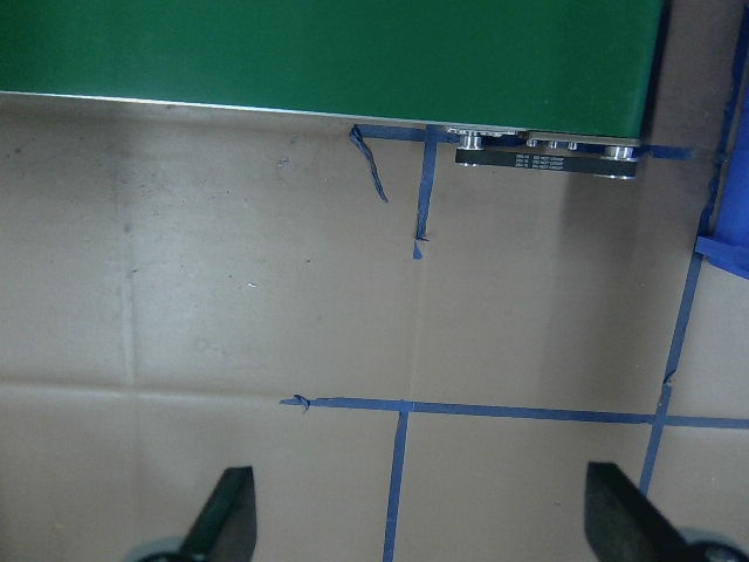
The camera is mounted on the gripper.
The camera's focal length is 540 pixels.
**Question:** Which way must you shift to be aligned with the green conveyor belt near (x=328, y=46): left or right?
**Answer:** left

**Question:** I want to point straight at the green conveyor belt near (x=328, y=46). In my camera view, up or down?
**Answer:** up

**Question:** find the forward offset of the green conveyor belt near (x=328, y=46) from the fingertips along the gripper's pointing direction
(in cm) Roughly is fine.
**Answer:** 21

